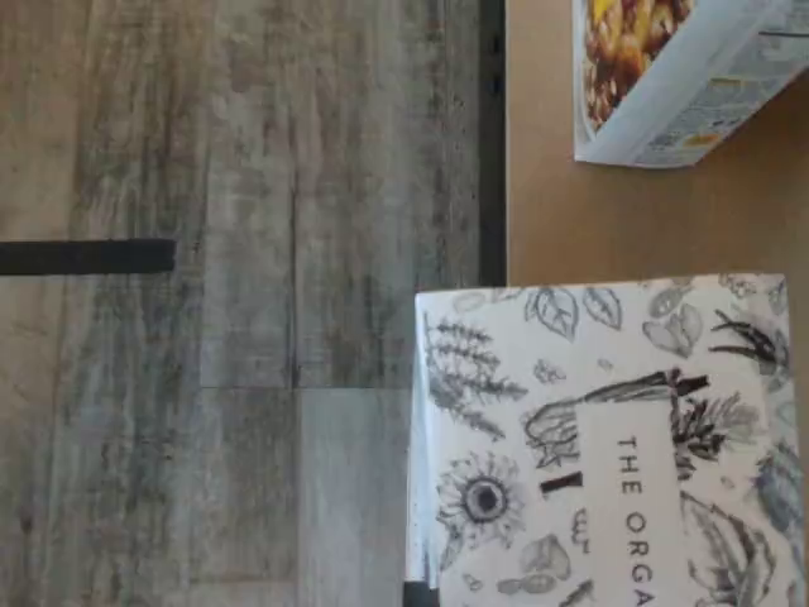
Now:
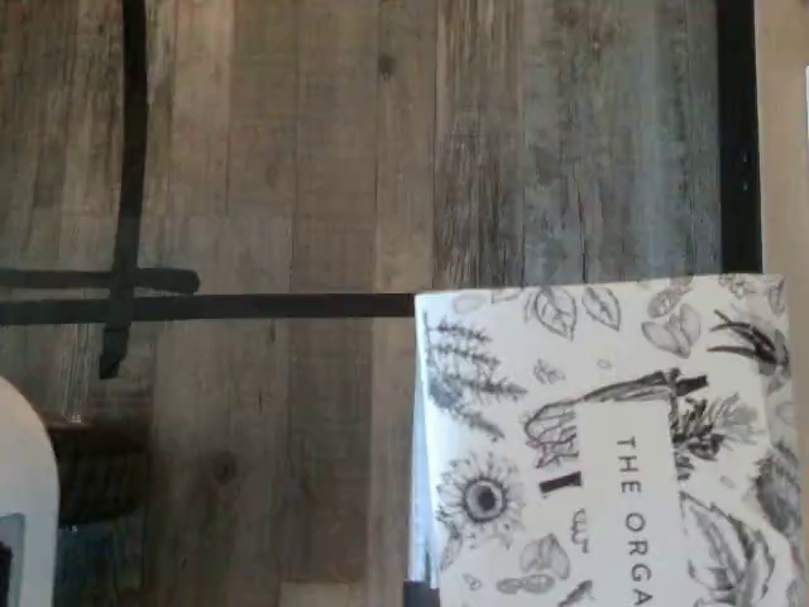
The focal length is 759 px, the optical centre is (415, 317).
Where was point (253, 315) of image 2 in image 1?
out of view
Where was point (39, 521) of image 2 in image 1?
out of view
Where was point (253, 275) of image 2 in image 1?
out of view
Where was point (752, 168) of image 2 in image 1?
[499, 59]
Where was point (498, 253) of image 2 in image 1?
[169, 186]
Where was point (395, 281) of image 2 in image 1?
[14, 222]
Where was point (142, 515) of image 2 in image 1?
out of view
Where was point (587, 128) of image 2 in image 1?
[303, 20]
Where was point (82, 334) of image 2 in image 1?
out of view
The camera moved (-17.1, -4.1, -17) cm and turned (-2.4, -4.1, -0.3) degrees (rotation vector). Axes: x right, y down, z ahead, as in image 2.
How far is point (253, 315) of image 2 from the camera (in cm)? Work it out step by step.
Match in image 1: out of view, so can't triangulate
Depth by eye: about 59.5 cm
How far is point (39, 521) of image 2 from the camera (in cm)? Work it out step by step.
Match in image 1: out of view, so can't triangulate
Depth by eye: about 32.6 cm
